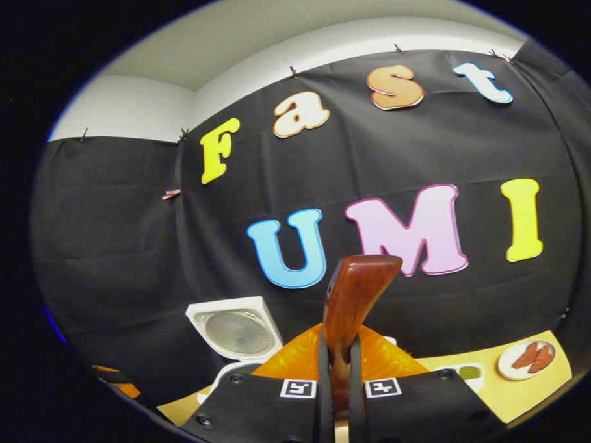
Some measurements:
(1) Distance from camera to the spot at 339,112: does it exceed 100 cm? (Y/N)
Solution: N
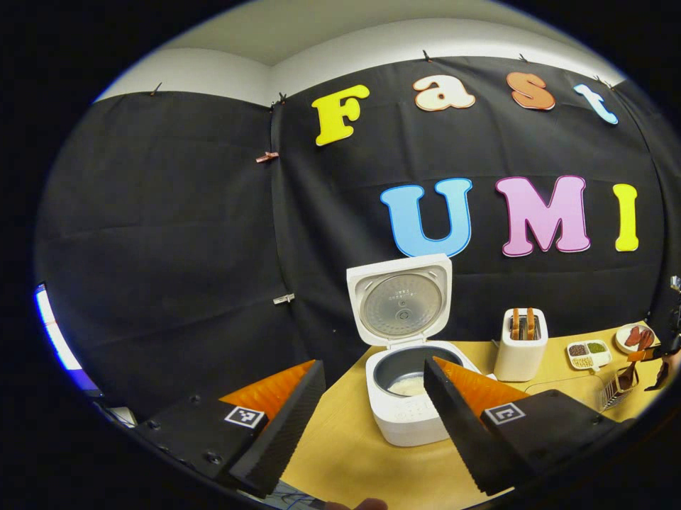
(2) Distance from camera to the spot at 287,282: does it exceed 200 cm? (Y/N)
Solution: N
